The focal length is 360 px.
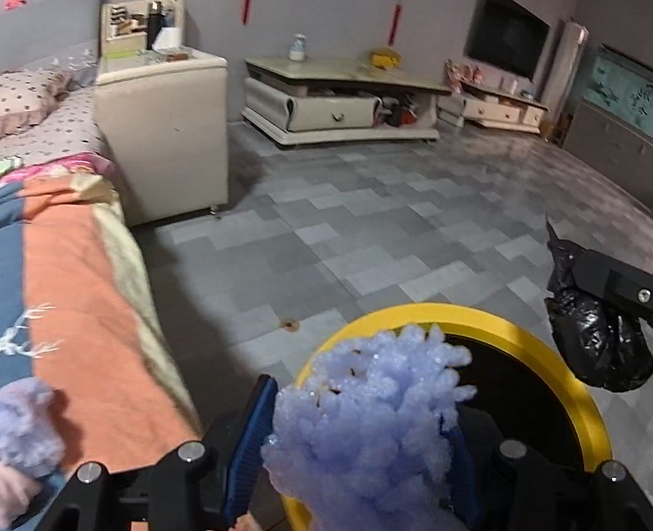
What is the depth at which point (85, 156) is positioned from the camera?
23.69 inches

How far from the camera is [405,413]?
66 mm

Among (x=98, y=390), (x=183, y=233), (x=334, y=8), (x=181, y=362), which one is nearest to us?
(x=98, y=390)

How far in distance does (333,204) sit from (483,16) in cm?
296.2

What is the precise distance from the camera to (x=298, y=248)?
1.268 metres

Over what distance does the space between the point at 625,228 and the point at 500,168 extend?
121.5 cm

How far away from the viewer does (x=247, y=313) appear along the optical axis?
3.286 feet

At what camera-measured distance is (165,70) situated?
93.3 cm

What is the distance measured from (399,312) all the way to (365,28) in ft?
9.064

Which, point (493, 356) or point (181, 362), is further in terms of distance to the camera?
point (181, 362)

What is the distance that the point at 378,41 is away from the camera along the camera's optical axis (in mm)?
2459

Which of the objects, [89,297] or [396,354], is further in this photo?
[89,297]

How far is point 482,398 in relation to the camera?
0.325 metres

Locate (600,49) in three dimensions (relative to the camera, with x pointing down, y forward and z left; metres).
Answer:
(-2.926, 2.984, -3.439)

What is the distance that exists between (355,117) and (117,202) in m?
1.807

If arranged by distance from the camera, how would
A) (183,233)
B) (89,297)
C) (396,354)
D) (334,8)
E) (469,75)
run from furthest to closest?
(469,75) → (334,8) → (183,233) → (89,297) → (396,354)

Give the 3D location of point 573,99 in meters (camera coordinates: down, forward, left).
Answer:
(-2.327, 3.600, -3.240)

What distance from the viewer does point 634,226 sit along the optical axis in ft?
7.514

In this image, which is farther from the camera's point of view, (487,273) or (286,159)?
(286,159)

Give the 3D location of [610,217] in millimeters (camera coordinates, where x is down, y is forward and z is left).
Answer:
(-453, 2263, -2318)

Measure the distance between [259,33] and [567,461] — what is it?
2532 millimetres

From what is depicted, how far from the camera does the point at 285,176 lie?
169.6cm

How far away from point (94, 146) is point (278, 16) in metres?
1.807
